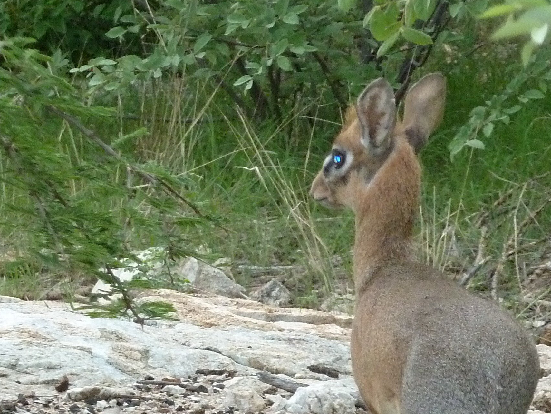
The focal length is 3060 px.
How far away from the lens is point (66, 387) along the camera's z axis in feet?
35.1

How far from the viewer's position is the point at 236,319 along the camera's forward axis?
1340 cm

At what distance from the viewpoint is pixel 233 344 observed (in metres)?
12.4

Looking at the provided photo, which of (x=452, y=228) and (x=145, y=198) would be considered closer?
(x=145, y=198)

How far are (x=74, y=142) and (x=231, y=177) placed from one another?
5.15ft

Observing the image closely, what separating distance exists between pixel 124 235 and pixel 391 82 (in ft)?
17.8

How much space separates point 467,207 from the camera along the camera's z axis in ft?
54.0

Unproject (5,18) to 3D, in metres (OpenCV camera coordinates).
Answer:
(-1.79, -1.24, 20.30)

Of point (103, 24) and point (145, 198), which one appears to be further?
point (103, 24)

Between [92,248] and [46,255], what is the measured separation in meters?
0.18

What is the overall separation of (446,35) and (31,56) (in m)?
10.4

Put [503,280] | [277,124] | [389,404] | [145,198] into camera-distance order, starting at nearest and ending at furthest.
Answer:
[389,404] < [145,198] < [503,280] < [277,124]

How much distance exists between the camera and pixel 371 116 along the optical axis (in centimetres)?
877

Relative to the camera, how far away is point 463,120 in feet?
59.2

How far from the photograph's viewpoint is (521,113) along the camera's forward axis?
1740cm

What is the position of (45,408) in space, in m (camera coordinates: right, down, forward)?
(-0.77, 0.68, 10.26)

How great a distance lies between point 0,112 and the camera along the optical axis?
7946 mm

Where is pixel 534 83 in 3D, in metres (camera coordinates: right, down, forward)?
(1.43, -0.68, 16.91)

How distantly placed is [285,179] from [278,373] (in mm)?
5297

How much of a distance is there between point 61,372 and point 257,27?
551 centimetres

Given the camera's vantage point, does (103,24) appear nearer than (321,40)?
No

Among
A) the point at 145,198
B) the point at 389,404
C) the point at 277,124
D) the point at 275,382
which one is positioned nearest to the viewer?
the point at 389,404

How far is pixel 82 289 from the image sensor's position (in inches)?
581
